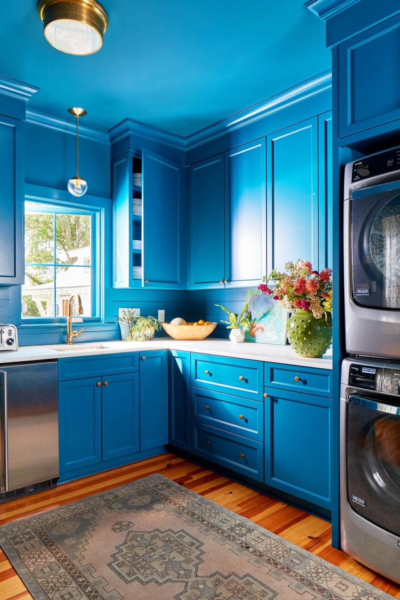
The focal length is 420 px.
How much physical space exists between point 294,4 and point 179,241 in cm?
199

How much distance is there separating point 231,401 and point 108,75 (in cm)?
224

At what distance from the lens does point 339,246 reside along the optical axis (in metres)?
1.90

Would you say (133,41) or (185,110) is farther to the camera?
(185,110)

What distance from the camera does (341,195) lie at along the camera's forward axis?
1908 mm

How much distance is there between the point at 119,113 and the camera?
3.21 meters

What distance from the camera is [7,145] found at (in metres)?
2.78

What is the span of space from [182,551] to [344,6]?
2.60 meters

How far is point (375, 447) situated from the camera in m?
1.72

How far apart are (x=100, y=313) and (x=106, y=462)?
123 cm

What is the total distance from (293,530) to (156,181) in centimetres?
269

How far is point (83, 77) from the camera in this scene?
2.69 meters

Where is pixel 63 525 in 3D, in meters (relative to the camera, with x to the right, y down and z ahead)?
(-0.70, 1.17, 2.16)

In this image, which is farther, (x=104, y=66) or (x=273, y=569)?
(x=104, y=66)

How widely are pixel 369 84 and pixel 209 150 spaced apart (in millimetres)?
1914

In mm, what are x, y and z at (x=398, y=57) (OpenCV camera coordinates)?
(808, -986, 1695)

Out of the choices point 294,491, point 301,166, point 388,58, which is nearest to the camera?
point 388,58

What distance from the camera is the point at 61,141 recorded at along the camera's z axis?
3350 mm

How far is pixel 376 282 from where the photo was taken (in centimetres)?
172

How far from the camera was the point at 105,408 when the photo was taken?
2.86 meters

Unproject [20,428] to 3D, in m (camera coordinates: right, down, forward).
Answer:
(-1.08, 0.78, 2.52)

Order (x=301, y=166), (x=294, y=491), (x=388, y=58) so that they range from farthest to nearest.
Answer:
(x=301, y=166) > (x=294, y=491) > (x=388, y=58)

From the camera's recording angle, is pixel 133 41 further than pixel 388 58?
Yes
